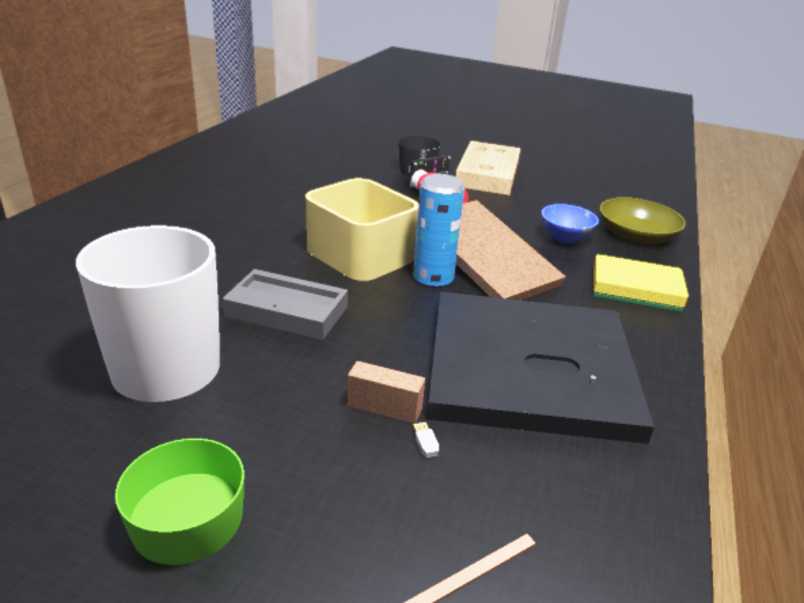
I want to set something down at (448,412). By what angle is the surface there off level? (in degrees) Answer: ~90°
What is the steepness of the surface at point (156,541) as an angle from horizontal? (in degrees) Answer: ~85°
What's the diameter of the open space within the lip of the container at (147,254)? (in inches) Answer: ~4.2 inches
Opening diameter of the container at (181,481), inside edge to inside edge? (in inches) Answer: ~3.4 inches
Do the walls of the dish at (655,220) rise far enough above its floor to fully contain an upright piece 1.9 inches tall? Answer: no
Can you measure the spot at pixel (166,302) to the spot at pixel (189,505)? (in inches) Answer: ~6.6 inches
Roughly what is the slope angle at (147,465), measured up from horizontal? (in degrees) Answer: ~86°
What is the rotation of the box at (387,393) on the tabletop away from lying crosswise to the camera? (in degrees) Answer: ~18°
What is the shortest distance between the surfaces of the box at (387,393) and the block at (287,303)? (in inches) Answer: ~3.7 inches
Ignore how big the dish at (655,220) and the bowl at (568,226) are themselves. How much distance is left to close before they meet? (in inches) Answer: ~1.1 inches
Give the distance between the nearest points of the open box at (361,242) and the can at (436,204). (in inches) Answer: ~0.8 inches
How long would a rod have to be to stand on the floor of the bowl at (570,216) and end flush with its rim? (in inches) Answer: ~1.3 inches
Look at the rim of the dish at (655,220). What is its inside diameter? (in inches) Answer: ~4.9 inches
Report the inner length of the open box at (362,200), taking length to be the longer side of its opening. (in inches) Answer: ~4.5 inches
